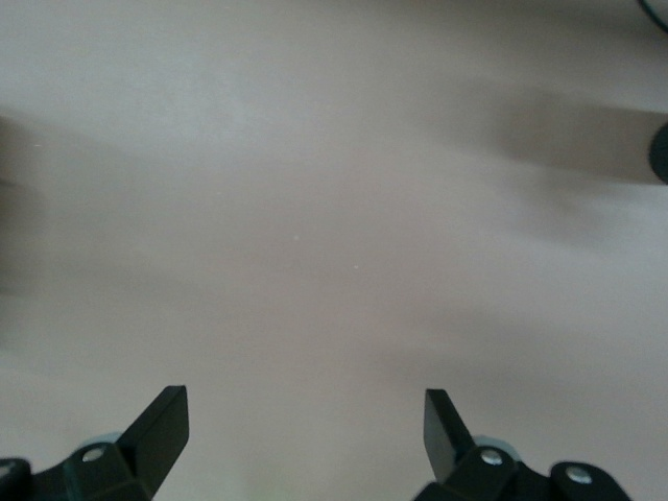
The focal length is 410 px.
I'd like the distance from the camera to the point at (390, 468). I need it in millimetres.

Depth: 644mm.

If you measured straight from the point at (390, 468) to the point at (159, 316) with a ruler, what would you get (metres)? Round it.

About 0.44m apart.

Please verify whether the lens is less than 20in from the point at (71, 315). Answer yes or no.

no

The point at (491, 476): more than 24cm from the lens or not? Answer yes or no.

no

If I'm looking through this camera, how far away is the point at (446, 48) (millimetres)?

552mm from the camera.

